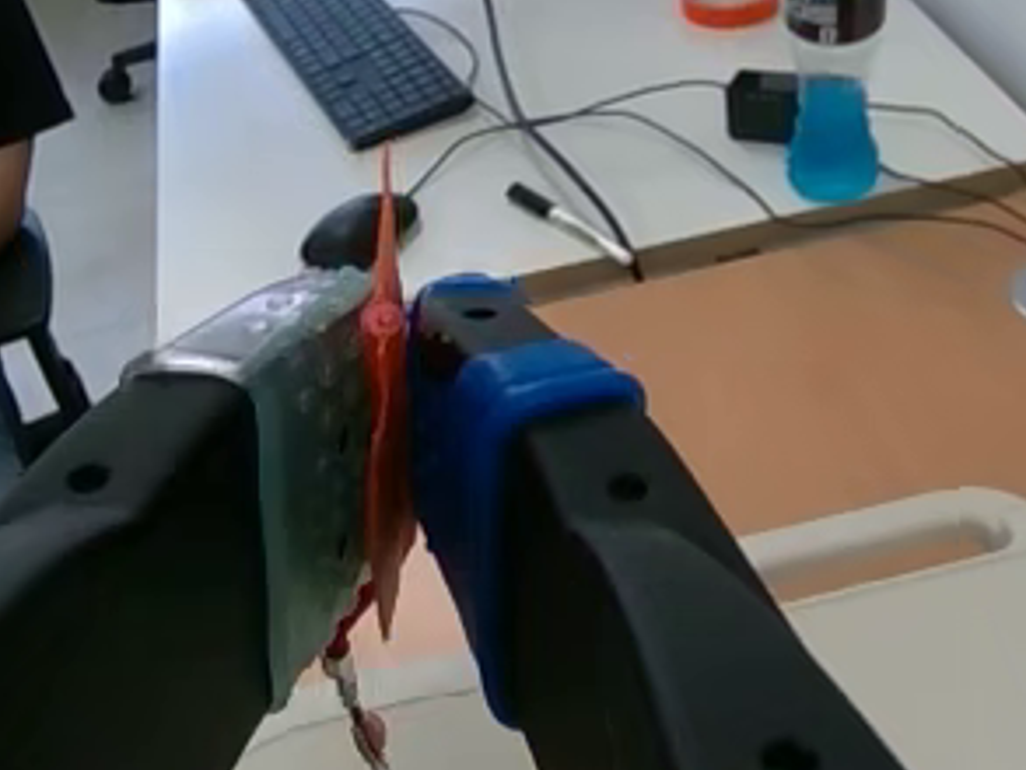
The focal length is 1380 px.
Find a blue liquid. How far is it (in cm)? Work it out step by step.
Position in the image: (835, 145)
Edge pixels: (835, 78), (835, 201)
Size in the image = 201 - 78 = 123 px
Physical size ≈ 9.3 cm
Distance from the camera = focal length × physical size / size in the image = 1380 × 9.3 / 123 = 104.3 cm
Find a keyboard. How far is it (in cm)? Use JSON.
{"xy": [351, 50], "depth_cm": 128.2}
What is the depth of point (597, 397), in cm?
10.3
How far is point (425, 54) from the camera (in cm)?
125.4
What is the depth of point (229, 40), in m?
1.360
